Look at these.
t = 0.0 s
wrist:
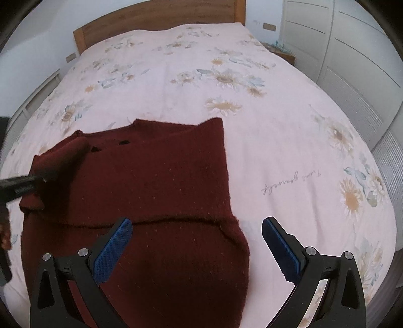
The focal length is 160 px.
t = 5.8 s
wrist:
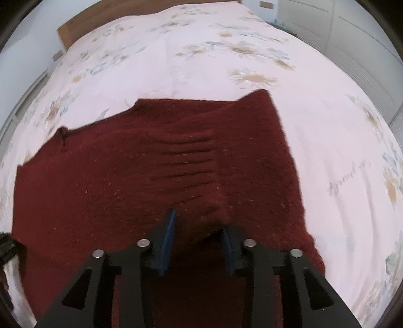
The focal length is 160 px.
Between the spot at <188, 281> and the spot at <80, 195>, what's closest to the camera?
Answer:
spot at <188, 281>
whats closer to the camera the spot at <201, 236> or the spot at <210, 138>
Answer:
spot at <201, 236>
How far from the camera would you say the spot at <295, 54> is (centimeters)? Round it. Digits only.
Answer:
29
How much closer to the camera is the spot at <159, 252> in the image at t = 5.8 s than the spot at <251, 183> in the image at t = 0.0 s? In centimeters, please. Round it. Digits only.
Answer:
16
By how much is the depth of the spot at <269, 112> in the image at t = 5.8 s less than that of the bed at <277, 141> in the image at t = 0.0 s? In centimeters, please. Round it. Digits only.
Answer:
12
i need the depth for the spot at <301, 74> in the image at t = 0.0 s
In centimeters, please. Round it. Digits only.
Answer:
51
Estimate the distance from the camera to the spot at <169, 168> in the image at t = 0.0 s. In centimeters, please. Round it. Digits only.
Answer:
24
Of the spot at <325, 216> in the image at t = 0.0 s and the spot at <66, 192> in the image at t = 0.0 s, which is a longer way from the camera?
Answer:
spot at <66, 192> in the image at t = 0.0 s
